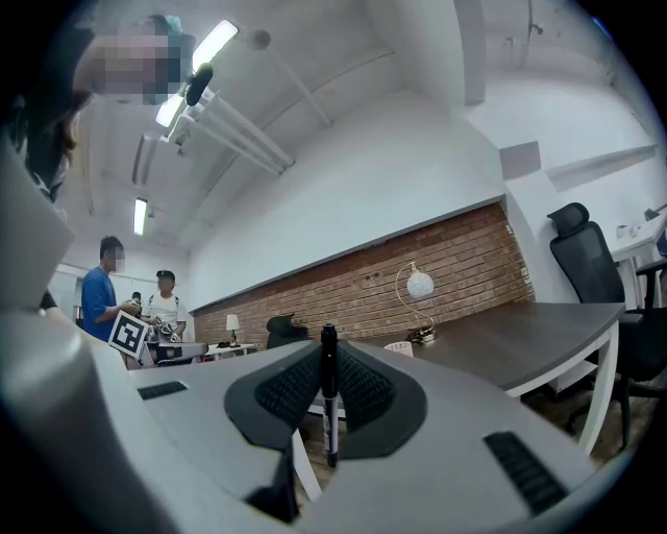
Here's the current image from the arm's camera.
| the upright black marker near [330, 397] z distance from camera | 0.3 feet |
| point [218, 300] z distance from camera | 7.2 feet |
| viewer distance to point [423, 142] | 3.3 feet |
